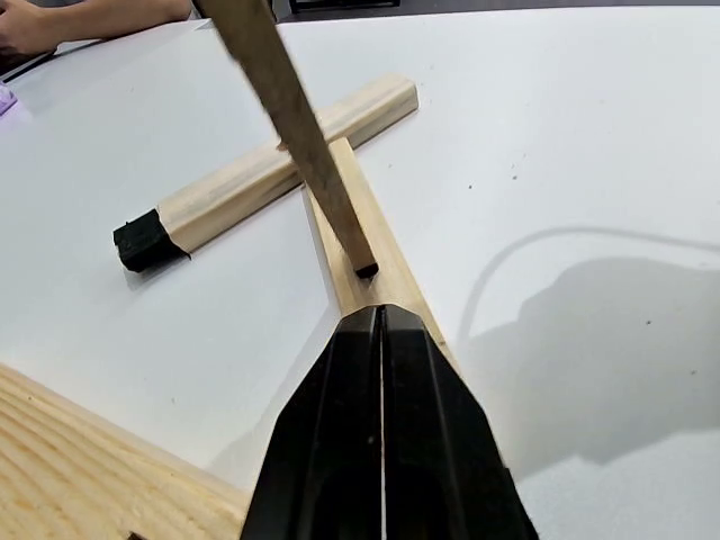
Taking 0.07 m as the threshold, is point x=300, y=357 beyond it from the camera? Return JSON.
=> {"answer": true}
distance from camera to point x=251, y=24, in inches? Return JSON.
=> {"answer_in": 2.6}
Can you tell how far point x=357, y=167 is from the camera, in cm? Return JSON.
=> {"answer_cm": 21.5}
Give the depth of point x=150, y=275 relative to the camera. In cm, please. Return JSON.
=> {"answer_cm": 22.0}
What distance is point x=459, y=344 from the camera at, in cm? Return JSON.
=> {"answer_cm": 15.2}
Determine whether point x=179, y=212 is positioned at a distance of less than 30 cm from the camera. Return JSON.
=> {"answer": true}
